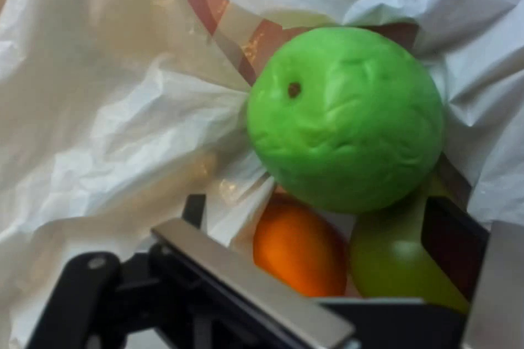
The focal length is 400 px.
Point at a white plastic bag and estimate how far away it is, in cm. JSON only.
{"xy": [105, 134], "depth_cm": 19.0}
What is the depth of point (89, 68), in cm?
18.6
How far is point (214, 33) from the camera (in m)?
0.207
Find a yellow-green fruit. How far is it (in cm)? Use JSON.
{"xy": [398, 261], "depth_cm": 17.2}
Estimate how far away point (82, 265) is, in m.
0.101
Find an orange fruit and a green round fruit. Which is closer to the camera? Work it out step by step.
Orange fruit: at (299, 249), depth ~ 19.9 cm
Green round fruit: at (346, 122), depth ~ 13.8 cm
Comparison: 13.8 < 19.9
Answer: green round fruit
